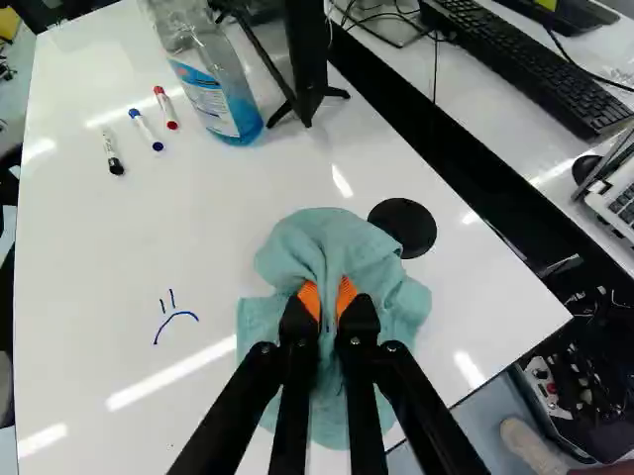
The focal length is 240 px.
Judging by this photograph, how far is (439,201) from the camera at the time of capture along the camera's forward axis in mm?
324

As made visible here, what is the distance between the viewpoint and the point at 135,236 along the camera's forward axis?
1.072ft

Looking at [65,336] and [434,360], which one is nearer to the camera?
[434,360]

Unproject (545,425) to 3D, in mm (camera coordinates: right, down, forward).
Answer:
(750, 607, 779)

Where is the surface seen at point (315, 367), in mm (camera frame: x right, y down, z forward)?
(-5, 64, 126)

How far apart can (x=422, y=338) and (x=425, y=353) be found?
1.5 centimetres

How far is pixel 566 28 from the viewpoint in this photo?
450 mm

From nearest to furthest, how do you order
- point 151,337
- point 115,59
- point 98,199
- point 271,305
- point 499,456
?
1. point 271,305
2. point 151,337
3. point 98,199
4. point 115,59
5. point 499,456

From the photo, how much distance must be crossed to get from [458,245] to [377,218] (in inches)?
4.14

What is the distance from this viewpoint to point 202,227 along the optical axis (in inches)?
12.89

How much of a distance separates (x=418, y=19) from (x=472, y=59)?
158mm

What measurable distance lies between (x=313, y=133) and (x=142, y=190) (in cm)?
28.0

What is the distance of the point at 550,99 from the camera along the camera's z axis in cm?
35.8

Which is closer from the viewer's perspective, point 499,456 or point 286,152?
point 286,152

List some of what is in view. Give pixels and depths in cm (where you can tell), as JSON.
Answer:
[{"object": "table", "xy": [89, 247], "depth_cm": 32.3}, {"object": "towel", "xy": [327, 233]}]

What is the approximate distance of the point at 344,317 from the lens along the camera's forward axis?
0.143 meters

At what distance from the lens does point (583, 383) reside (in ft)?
2.324

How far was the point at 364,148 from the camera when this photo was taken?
369 millimetres
